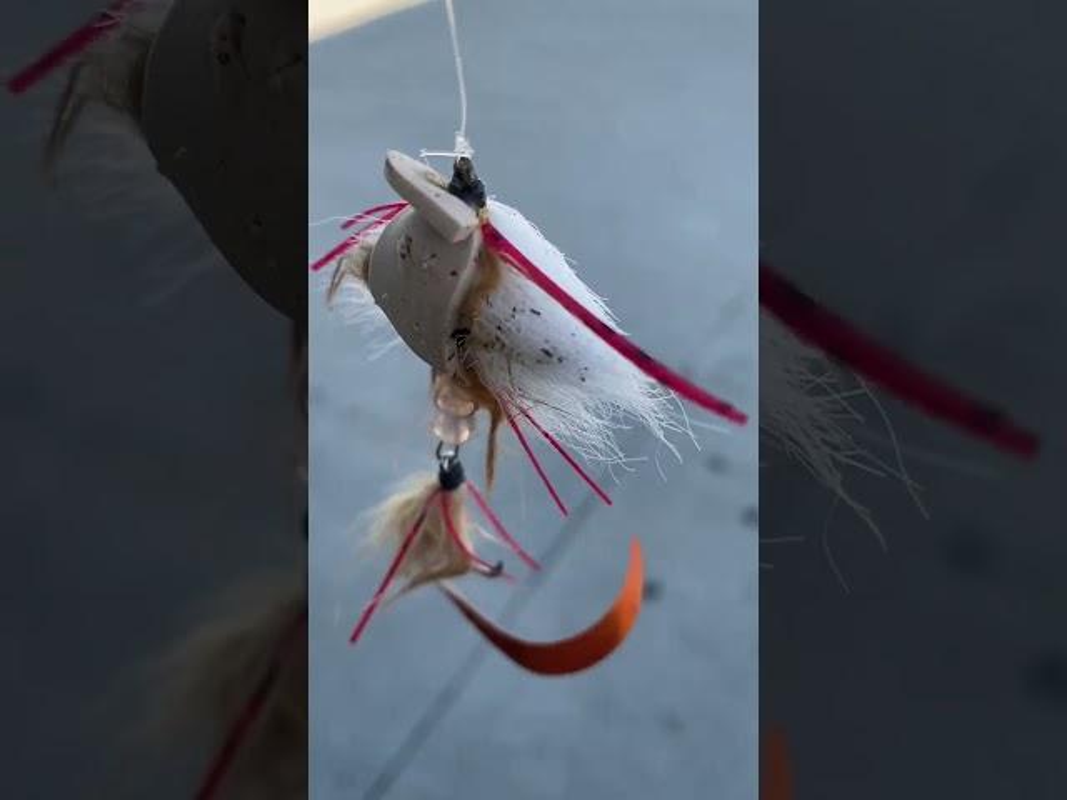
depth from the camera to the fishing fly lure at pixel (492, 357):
10 inches.
